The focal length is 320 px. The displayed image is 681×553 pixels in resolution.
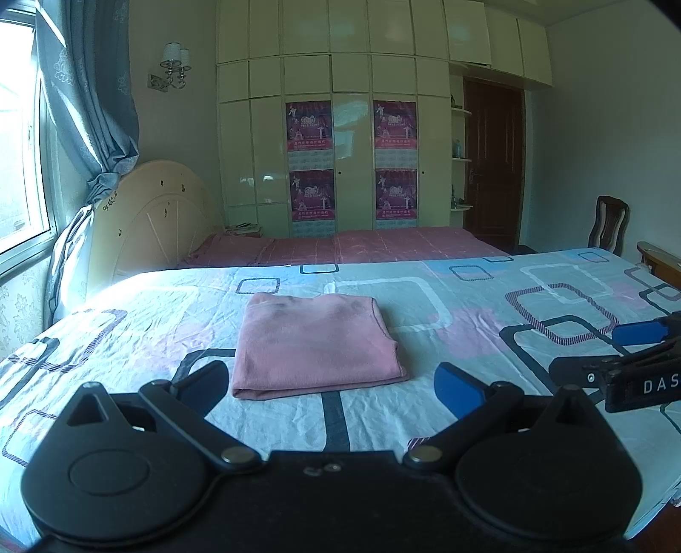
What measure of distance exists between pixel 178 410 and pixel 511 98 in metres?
4.011

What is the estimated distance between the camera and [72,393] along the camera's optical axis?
13.88 inches

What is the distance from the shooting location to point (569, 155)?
7.644 feet

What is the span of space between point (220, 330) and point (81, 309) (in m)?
0.419

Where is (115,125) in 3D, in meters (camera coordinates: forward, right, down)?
(0.845, -0.799, -0.604)

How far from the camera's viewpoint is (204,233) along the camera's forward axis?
6.873ft

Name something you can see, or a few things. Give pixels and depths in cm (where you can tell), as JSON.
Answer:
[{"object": "curtain", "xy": [90, 94]}, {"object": "pink garment", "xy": [315, 345], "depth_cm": 46.9}, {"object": "wooden chair", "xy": [609, 226]}, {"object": "brown door", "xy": [494, 162], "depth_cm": 303.5}, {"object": "wardrobe", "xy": [336, 128], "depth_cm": 246.2}, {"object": "cream headboard", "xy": [153, 217], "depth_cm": 136.9}]

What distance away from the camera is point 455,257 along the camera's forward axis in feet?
5.193

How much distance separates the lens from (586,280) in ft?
2.319

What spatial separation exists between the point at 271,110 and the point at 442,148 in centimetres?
155.0

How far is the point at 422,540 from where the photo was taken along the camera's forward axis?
0.038 m

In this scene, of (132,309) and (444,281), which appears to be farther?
(444,281)

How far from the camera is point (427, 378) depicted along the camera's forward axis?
429 mm

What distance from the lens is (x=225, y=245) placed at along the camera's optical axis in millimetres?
2043

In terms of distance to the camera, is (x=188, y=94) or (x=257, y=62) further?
(x=257, y=62)

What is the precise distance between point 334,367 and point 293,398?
71 millimetres

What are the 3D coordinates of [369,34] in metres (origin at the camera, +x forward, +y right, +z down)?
(2.083, 0.310, -2.215)

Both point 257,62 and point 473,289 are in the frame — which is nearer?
point 473,289
